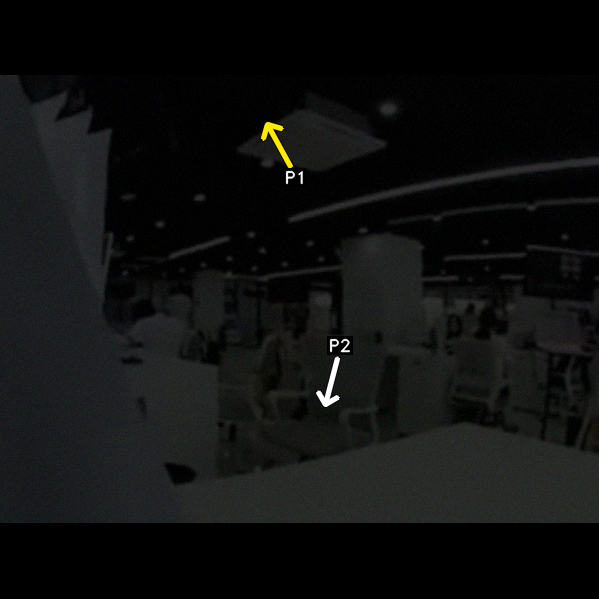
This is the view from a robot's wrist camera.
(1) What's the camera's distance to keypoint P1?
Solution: 3.19 metres
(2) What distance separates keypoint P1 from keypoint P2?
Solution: 2.17 metres
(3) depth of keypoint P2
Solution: 2.55 metres
